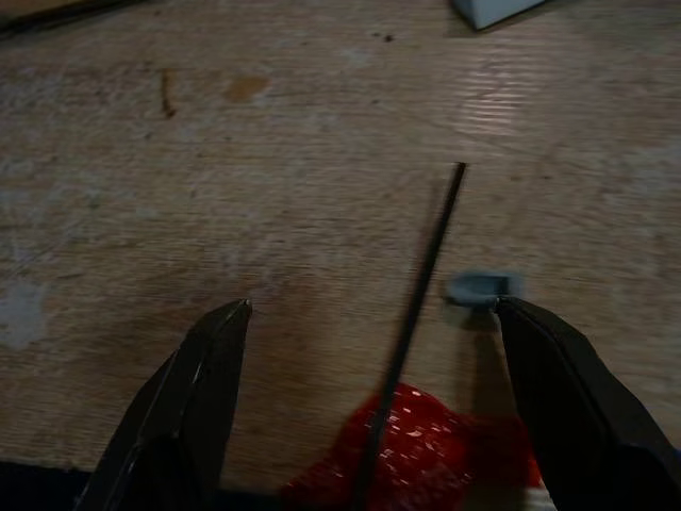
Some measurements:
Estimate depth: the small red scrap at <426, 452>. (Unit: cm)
around 9.6cm
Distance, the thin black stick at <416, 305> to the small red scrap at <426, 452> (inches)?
around 1.5in
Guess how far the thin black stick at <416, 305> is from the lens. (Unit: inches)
around 4.6in
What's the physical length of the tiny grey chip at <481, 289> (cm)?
around 1.9cm
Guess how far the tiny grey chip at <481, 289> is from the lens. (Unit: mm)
around 117mm
